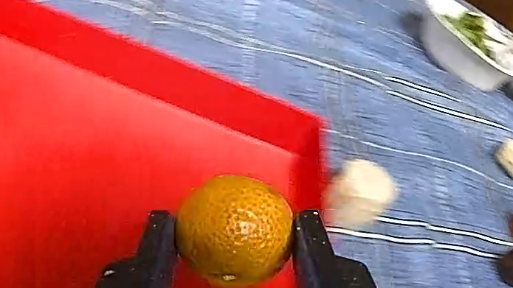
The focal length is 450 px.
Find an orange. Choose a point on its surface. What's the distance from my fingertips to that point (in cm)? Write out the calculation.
Where the fingertips would meet: at (234, 223), depth ≈ 13.1 cm
Orange: at (234, 222), depth ≈ 11.0 cm
Ahead = object depth - fingertip depth = 11.0 - 13.1 = -2.1 cm
Right of the fingertips ≈ 0.0 cm
Down from the fingertips ≈ -0.6 cm
Straight-line distance = √(ahead² + right² + down²) = √((-2.1)² + 0.0² + (-0.6)²) = 2.2 cm
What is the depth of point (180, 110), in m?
0.265
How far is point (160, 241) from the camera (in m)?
0.106
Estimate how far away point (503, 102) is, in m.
0.474
